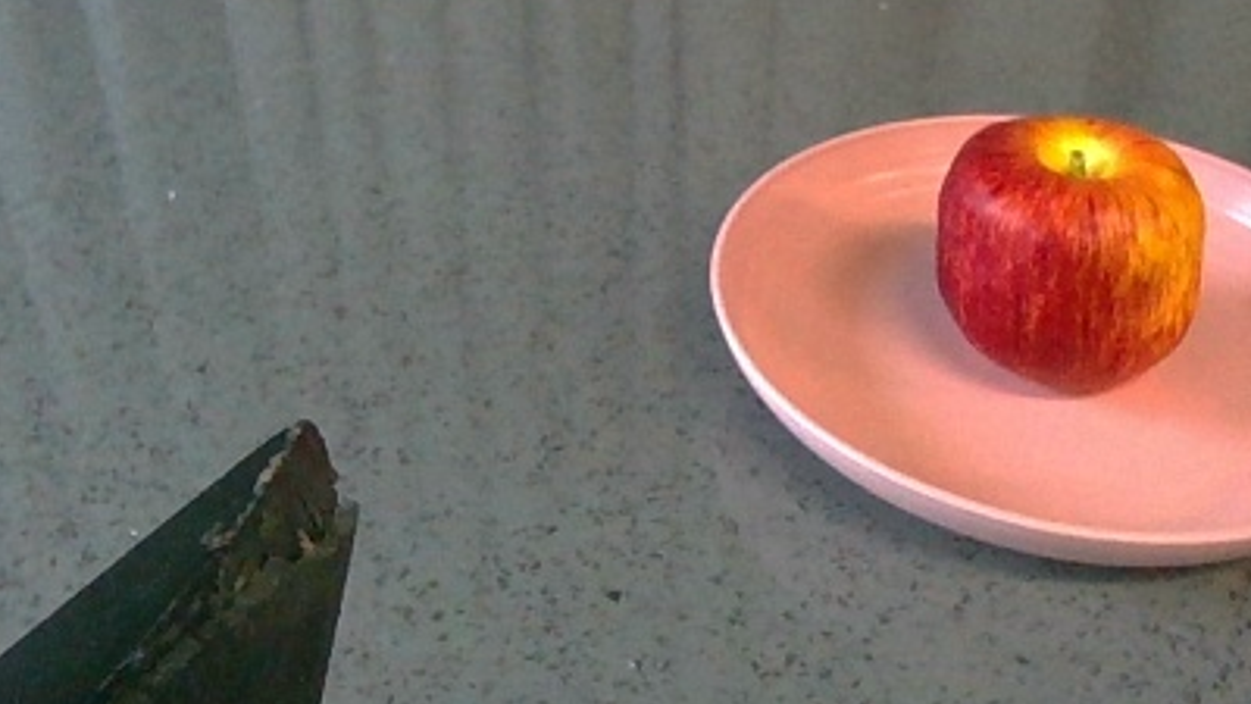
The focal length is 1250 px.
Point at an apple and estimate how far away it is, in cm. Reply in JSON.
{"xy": [1071, 248], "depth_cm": 30.4}
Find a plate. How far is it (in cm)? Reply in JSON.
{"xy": [852, 352], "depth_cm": 35.0}
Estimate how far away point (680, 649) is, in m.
0.27
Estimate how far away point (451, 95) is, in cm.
50.0
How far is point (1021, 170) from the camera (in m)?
0.32
